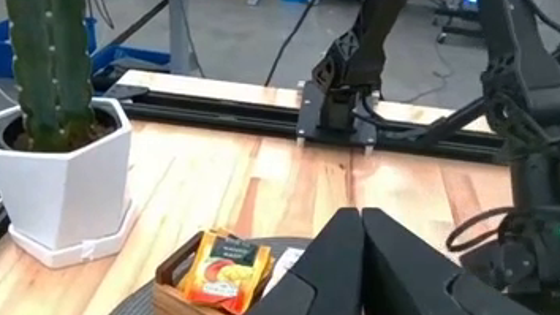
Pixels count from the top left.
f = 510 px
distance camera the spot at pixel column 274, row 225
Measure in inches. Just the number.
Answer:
25.0
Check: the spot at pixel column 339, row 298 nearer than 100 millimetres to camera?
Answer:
yes
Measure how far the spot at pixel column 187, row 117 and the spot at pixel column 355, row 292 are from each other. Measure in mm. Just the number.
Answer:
781
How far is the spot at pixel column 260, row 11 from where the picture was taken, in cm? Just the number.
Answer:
421.0
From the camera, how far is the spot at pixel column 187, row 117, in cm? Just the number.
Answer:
83.1
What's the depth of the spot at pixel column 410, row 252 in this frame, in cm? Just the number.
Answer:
8.1
